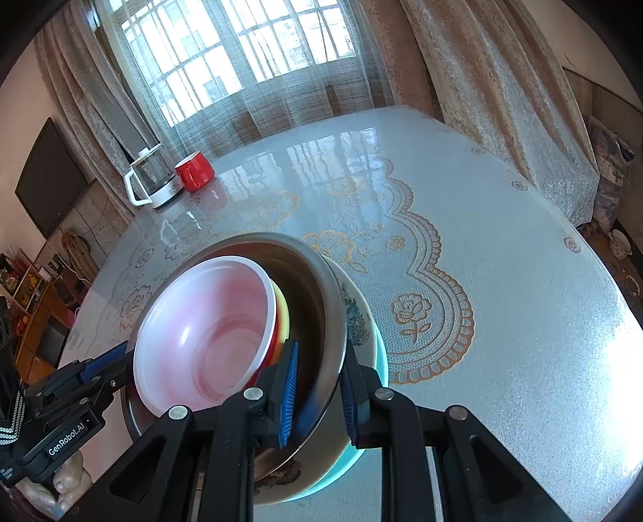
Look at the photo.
In this picture, how far from the camera is point 406,302 (m)?
approximately 0.194 metres

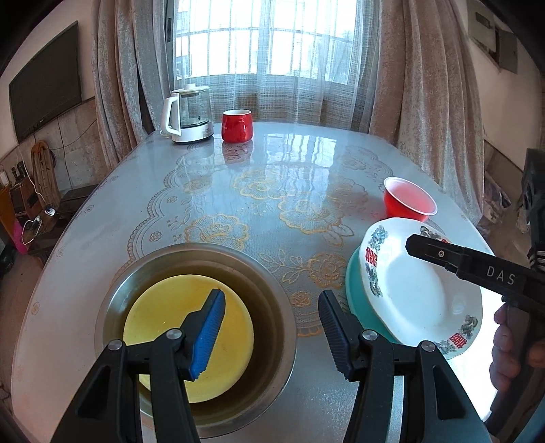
In this picture, how far from the camera is point 329,67 (m)?
approximately 0.753 metres

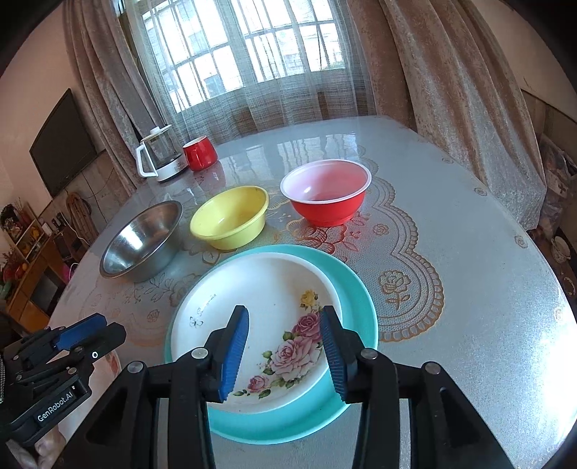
In this picture, how far from the camera is point 241,155 (m)?
approximately 0.576 metres

